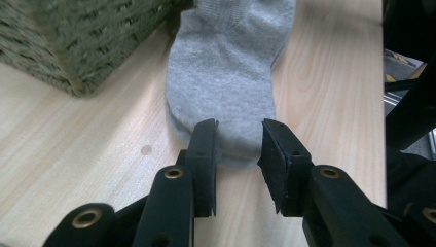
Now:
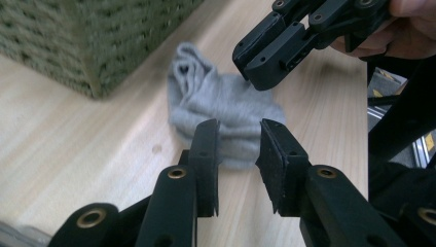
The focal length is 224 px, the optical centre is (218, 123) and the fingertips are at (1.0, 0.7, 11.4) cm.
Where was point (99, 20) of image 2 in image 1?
[69, 6]
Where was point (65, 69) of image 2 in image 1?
[40, 64]
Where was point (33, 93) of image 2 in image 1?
[9, 91]
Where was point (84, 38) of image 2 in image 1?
[52, 28]
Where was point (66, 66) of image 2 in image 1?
[40, 60]
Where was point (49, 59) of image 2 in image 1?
[22, 53]
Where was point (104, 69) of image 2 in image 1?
[83, 62]
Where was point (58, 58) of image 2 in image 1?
[30, 51]
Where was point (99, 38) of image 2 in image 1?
[72, 27]
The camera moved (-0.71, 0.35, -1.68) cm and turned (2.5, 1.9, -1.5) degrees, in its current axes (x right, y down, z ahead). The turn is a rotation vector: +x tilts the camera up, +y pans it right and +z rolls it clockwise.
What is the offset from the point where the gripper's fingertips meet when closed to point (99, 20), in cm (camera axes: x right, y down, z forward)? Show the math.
Match in image 1: (69, 6)
Lens distortion: small
Without the rotation = (69, 6) rotated by (-2.5, -1.9, 1.5) degrees = (65, 12)
Shift in x = 65 - 99 = -34 px
Pixels from centre = 65 - 218 = -153 px
Depth = (focal length * move right - pixels from centre * move ahead) / shift = (224 * (-0.71) - (-153) * (-1.68)) / (-34) = (-159.04 - 257.04) / (-34) = -416.08 / (-34) = 12.2 cm
Right of the camera = (x - centre x) * depth / focal length = (99 - 218) * 12.2 / 224 = -6.5 cm
Down from the camera = (y - centre y) * depth / focal length = (20 - 123) * 12.2 / 224 = -5.6 cm
From the fingertips = (right, down, depth) - fingertips = (-6.5, -5.6, 12.2) - (1.0, 0.7, 11.4) = (-7.5, -6.3, 0.8) cm
Is that point where the fingertips would close? no
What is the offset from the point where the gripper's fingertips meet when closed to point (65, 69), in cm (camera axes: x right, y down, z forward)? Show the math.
Match in image 1: (40, 64)
Lens distortion: small
Without the rotation = (40, 64) rotated by (-2.5, -1.9, 1.5) degrees = (31, 68)
Shift in x = 31 - 65 = -34 px
Pixels from centre = 31 - 218 = -187 px
Depth = (focal length * move right - pixels from centre * move ahead) / shift = (224 * (-0.71) - (-187) * (-1.68)) / (-34) = (-159.04 - 314.16) / (-34) = -473.2 / (-34) = 13.9 cm
Right of the camera = (x - centre x) * depth / focal length = (65 - 218) * 13.9 / 224 = -9.5 cm
Down from the camera = (y - centre y) * depth / focal length = (69 - 123) * 13.9 / 224 = -3.4 cm
From the fingertips = (right, down, depth) - fingertips = (-9.5, -3.4, 13.9) - (1.0, 0.7, 11.4) = (-10.5, -4.1, 2.5) cm
Is that point where the fingertips would close? no
